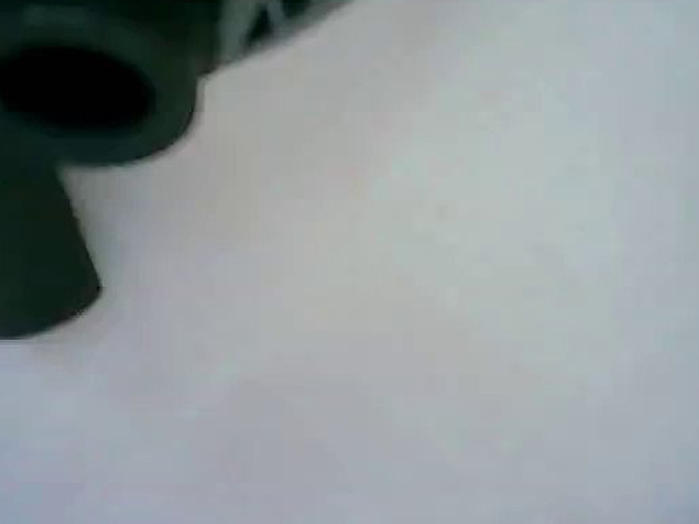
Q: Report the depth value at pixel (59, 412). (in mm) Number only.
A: 199
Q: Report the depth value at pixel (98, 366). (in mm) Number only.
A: 206
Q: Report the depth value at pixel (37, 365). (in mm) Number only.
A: 204
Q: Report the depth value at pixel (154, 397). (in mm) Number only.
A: 204
